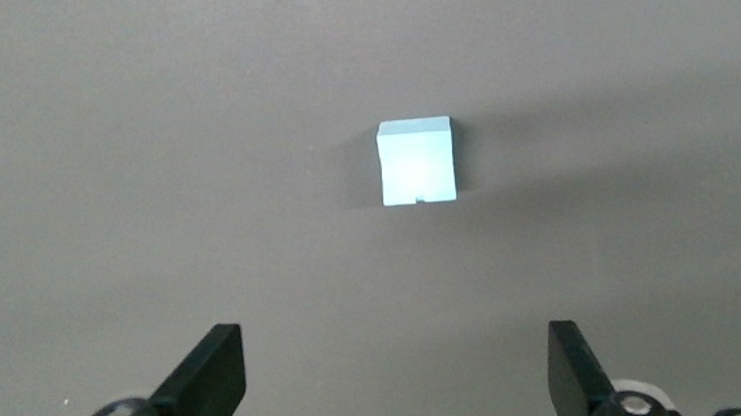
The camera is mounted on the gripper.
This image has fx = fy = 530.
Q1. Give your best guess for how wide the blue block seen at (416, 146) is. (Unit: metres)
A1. I'd say 0.057 meters.

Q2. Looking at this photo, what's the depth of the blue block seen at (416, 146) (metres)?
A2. It's roughly 0.419 meters from the lens.

